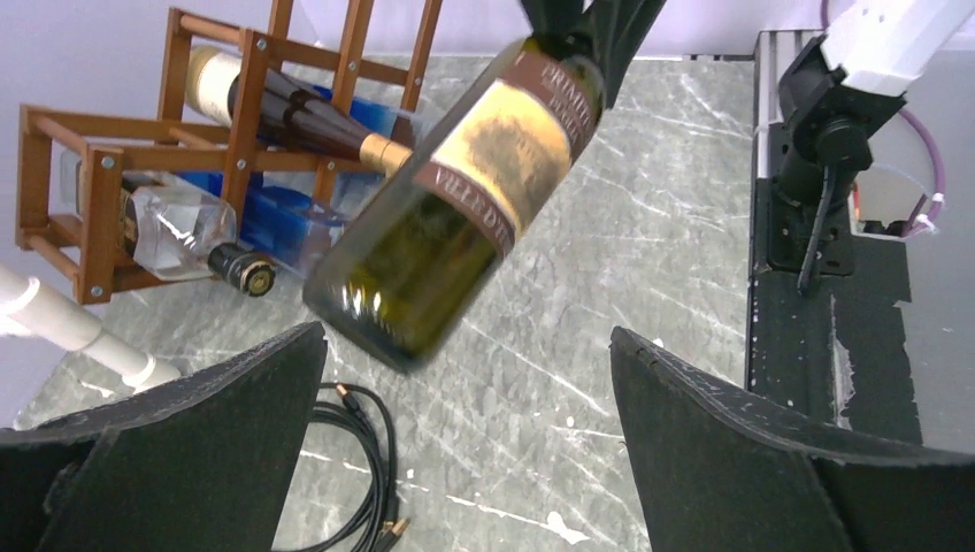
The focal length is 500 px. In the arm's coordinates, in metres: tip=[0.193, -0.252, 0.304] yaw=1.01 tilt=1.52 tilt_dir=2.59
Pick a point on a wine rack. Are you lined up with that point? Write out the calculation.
Wine rack: pixel (151, 146)
Spot straight below the gripper: (550, 521)
Offset right in the picture ≈ -0.280 m
Offset up in the picture ≈ 0.236 m
Picture right, in the arm's axes = (cos(yaw), sin(yaw)) = (cos(1.01), sin(1.01)) = (0.532, 0.847)
Picture up, in the arm's axes = (-sin(yaw), cos(yaw)) = (-0.847, 0.532)
Move = offset right · picture right + offset up · picture up = -0.280 · (0.532, 0.847) + 0.236 · (-0.847, 0.532) = (-0.349, -0.112) m
Target = tip + move = (0.193, -0.252) + (-0.349, -0.112) = (-0.156, -0.364) m
Length of the move = √((-0.349)² + (-0.112)²) = 0.367 m
Lined up (within 0.02 m)? 0.367 ≥ 0.02, so no
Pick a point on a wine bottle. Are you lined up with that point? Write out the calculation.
Wine bottle: pixel (394, 284)
Spot straight below the gripper: (550, 521)
Offset right in the picture ≈ -0.044 m
Offset up in the picture ≈ 0.054 m
Picture right, in the arm's axes = (cos(yaw), sin(yaw)) = (cos(1.01), sin(1.01)) = (0.532, 0.847)
Picture up, in the arm's axes = (-sin(yaw), cos(yaw)) = (-0.847, 0.532)
Move = offset right · picture right + offset up · picture up = -0.044 · (0.532, 0.847) + 0.054 · (-0.847, 0.532) = (-0.069, -0.009) m
Target = tip + move = (0.193, -0.252) + (-0.069, -0.009) = (0.124, -0.261) m
Length of the move = √((-0.069)² + (-0.009)²) = 0.070 m
Lined up (within 0.02 m)? 0.070 ≥ 0.02, so no
